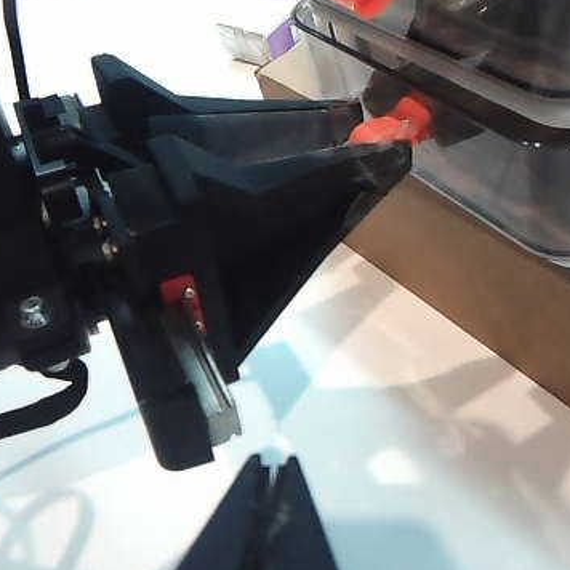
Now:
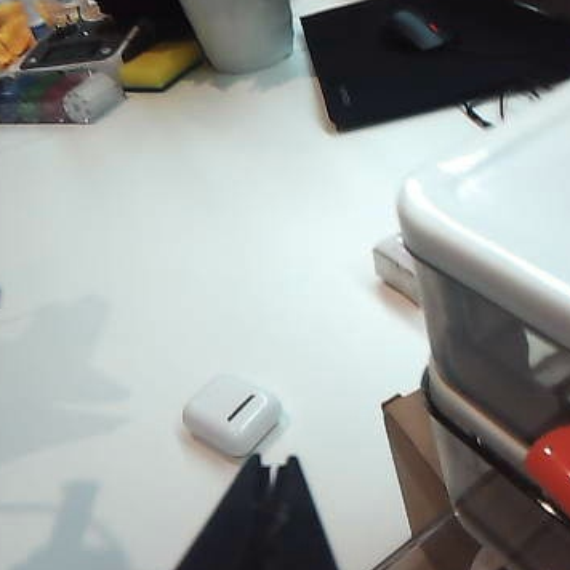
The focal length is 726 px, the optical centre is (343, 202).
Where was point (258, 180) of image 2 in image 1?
[84, 7]
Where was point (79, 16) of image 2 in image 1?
out of view
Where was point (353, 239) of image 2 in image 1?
[193, 33]
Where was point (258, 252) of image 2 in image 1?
hidden
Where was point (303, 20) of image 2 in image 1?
out of view
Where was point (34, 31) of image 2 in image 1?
out of view
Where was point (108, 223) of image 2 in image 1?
out of view
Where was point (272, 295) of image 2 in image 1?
hidden
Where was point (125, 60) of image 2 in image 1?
out of view
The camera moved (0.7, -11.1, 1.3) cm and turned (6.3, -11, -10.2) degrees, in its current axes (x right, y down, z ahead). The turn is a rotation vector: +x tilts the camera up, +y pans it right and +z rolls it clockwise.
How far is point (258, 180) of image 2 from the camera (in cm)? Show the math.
Match in image 1: (84, 7)
Lens distortion: small
With the camera's turn undone = (84, 7) rotated by (-6.3, 11, 10.2) degrees = (265, 69)
Shift in y = 69 − 180 = -111 px
Pixels from centre = 69 − 202 = -133 px
Depth = (focal length × move down − pixels from centre × move ahead) ÷ shift = (726 × (-11.1) − (-133) × 1.3) ÷ (-111) = (-8058.6 − (-172.9)) ÷ (-111) = -7885.7 ÷ (-111) = 71.0 cm
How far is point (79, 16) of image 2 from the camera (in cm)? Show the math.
Match in image 1: out of view, so can't triangulate
Estimated depth ≈ 118.5 cm
